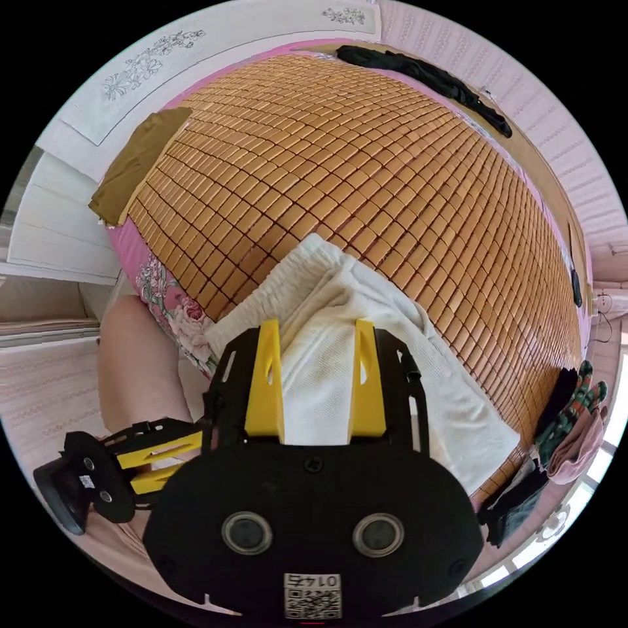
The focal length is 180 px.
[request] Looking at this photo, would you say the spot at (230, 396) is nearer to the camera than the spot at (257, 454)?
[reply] Nope.
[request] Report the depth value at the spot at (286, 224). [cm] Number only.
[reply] 22.0
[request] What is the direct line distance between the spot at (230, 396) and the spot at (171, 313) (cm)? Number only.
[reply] 25.3
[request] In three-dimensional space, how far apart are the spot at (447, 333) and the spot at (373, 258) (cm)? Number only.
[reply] 15.7
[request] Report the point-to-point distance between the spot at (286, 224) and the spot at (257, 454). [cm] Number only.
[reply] 24.2
